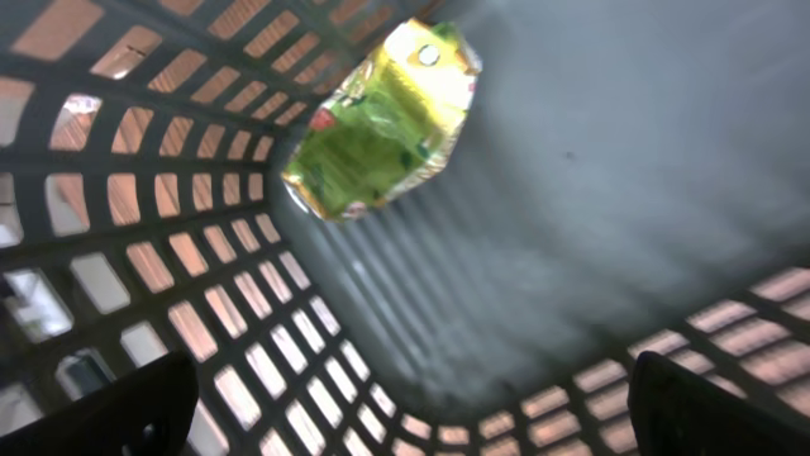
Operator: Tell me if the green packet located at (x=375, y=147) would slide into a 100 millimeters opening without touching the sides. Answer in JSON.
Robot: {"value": true}
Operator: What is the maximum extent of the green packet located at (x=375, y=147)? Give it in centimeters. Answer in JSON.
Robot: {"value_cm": 12}
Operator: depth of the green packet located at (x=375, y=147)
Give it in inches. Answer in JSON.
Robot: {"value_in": 9}
